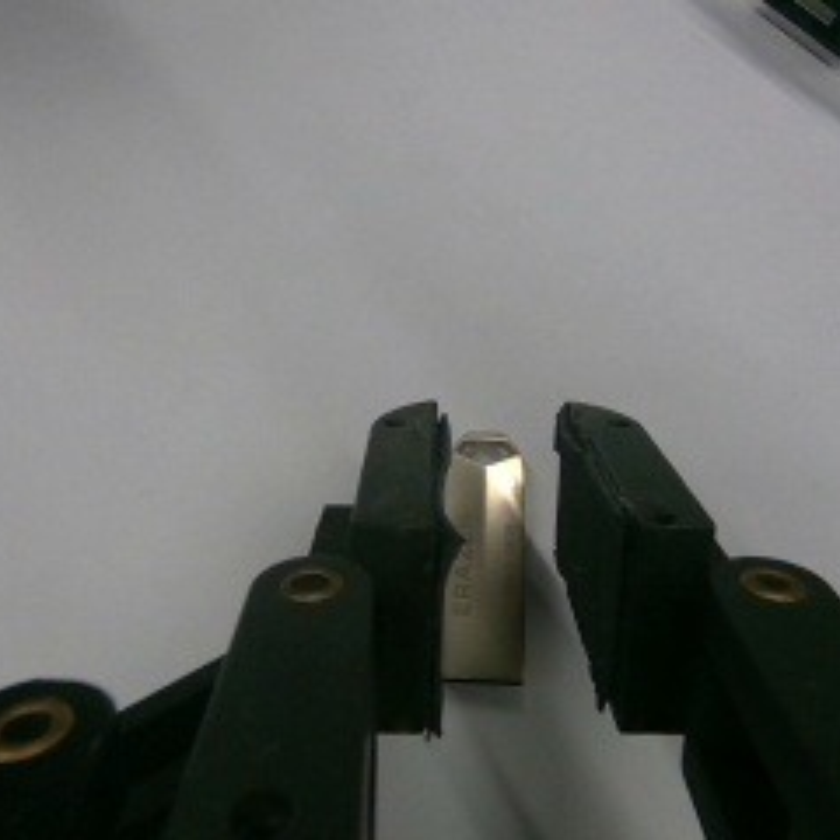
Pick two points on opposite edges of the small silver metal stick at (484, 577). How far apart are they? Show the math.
Real size ~ 3.7 cm
Edges: (482, 680), (488, 431)
Size in pixels = sqrt((488 - 482)**2 + (680 - 431)**2) = 249 px
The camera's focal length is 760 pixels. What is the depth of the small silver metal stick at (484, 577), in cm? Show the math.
Depth = focal length * real size / size in pixels = 760 * 3.7 / 249 = 11.3 cm
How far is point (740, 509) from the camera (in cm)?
12.0
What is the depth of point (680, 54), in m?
0.17
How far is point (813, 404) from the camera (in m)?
0.13
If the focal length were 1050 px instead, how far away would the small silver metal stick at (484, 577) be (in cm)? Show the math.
Depth = focal length * real size / size in pixels = 1050 * 3.7 / 249 = 15.6 cm
